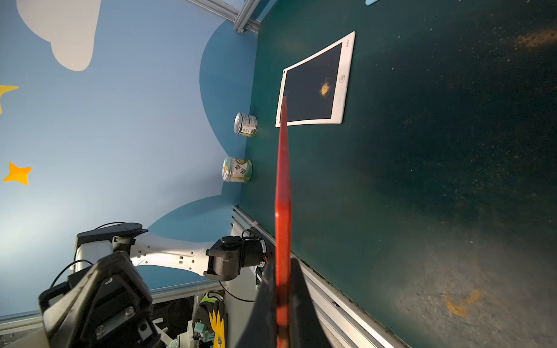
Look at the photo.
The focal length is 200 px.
**How far does point 195,271 sit from point 240,331?
[A] 17.6 cm
[B] 33.5 cm**
B

**Range to point 240,331?
[A] 63.6 cm
[B] 121.2 cm**
A

**How far back from the lens is point 195,271?
[A] 84.5 cm
[B] 155.7 cm
[C] 24.9 cm
[D] 45.9 cm**
D

**Does point 442,329 appear closer to the camera than point 504,314 in this picture?
[A] No
[B] Yes**
A

**From the camera's point of view, is point 308,308 more than 4 cm away?
[A] Yes
[B] No**
A

**Please tell me the depth of point 486,83 as seen from the camera.
[A] 35.6 cm
[B] 64.2 cm
[C] 115.9 cm
[D] 19.7 cm**
D

